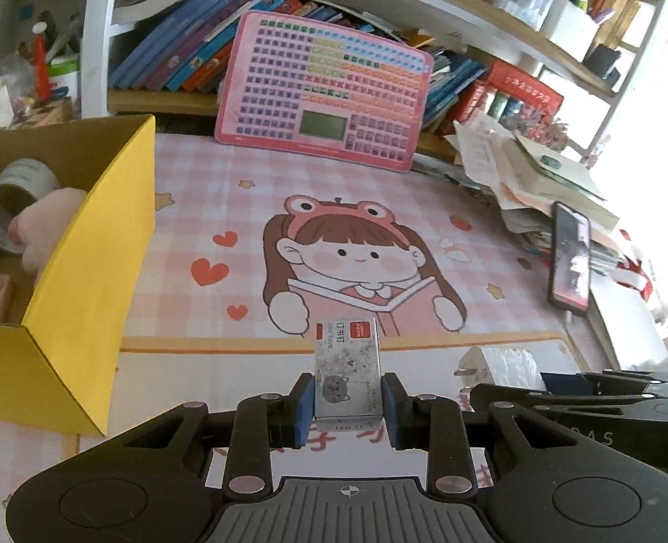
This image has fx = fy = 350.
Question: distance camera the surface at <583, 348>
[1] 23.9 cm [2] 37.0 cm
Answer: [2]

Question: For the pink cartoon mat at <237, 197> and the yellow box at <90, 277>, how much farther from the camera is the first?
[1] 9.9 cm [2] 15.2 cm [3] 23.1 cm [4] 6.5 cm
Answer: [3]

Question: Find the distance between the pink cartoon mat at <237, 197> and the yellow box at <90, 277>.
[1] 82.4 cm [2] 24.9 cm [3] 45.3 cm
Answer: [2]

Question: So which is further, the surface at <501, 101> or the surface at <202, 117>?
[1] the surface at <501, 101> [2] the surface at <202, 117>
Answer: [1]

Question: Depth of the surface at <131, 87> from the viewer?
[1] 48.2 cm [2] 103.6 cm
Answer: [1]

